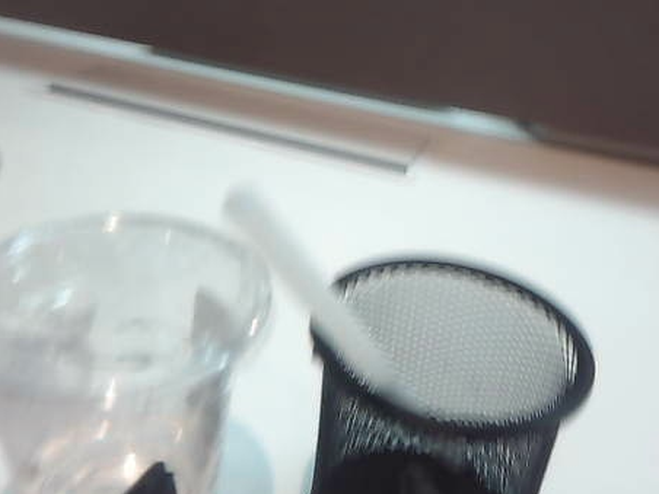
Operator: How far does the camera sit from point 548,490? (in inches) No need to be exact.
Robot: 11 inches
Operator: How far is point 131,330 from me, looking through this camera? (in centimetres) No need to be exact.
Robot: 18 centimetres
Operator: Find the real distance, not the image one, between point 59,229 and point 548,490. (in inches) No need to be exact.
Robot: 9 inches
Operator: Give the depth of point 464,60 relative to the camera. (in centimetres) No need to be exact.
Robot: 64 centimetres
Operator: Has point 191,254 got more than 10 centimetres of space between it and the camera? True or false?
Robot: true
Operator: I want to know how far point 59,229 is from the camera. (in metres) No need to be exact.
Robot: 0.22 metres
